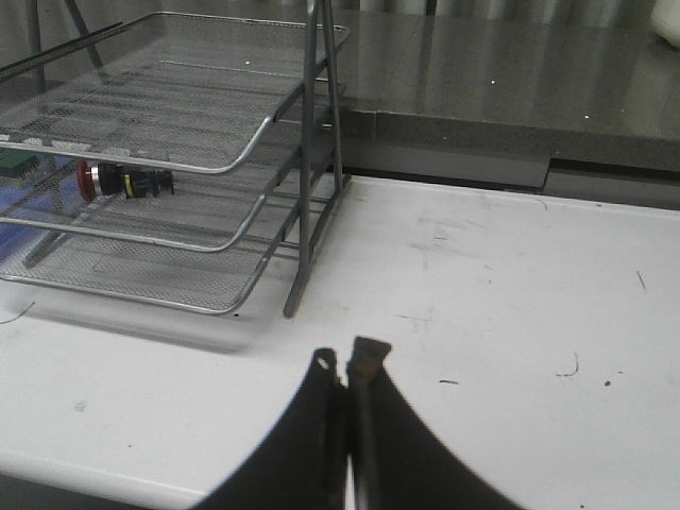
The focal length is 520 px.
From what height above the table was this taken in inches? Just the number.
13.1
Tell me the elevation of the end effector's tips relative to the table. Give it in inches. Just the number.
9.5
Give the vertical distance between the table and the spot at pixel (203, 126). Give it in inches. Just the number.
6.1
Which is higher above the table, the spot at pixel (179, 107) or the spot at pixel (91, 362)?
spot at pixel (179, 107)
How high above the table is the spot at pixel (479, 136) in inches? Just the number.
3.0
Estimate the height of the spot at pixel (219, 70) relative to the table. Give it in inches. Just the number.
6.1
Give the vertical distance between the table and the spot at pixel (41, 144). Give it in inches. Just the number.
5.9
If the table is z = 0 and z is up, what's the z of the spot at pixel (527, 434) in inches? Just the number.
0.0
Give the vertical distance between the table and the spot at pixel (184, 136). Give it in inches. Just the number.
6.1
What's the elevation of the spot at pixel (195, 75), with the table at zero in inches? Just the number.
6.1
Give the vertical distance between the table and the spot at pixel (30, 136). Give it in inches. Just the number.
6.0
